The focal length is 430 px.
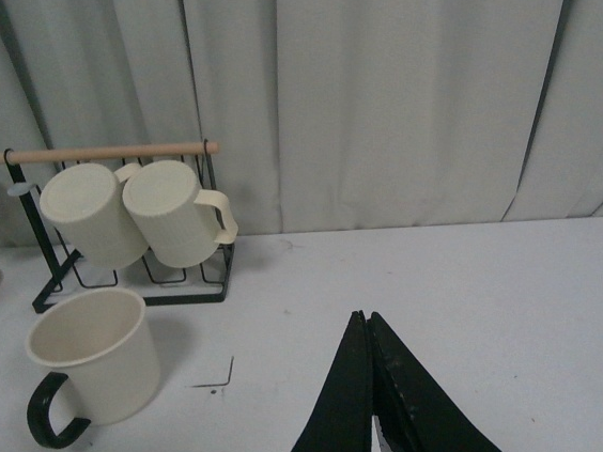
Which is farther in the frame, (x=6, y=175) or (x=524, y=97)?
(x=6, y=175)

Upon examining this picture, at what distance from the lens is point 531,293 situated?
0.508m

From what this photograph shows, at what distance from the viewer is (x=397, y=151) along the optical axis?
0.560m

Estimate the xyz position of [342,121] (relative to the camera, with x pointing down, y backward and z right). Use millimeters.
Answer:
(-131, -531, 52)

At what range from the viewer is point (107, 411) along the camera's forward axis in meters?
0.365

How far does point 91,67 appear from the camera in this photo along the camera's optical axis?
47.7 cm

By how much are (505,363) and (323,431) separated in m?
0.420

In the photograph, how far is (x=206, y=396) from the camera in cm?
39.9

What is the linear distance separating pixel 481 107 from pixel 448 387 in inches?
13.29

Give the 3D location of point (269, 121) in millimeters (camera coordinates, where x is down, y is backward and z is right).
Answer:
(-130, -530, -39)

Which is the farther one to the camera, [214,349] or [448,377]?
[214,349]

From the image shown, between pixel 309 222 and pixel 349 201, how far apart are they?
0.223 ft

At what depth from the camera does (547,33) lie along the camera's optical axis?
0.467 m

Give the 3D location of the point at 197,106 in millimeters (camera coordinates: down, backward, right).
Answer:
(-142, -507, -123)

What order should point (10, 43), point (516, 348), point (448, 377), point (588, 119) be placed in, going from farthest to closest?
point (588, 119) → point (10, 43) → point (516, 348) → point (448, 377)

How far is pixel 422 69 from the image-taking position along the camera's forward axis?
19.47 inches

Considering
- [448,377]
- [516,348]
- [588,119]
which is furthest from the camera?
[588,119]

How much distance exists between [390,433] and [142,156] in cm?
46.6

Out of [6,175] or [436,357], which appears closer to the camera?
[436,357]

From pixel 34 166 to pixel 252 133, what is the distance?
25.6 cm

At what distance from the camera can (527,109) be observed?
0.524m

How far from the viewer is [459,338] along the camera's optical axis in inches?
17.76

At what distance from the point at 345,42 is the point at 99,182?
30.2cm
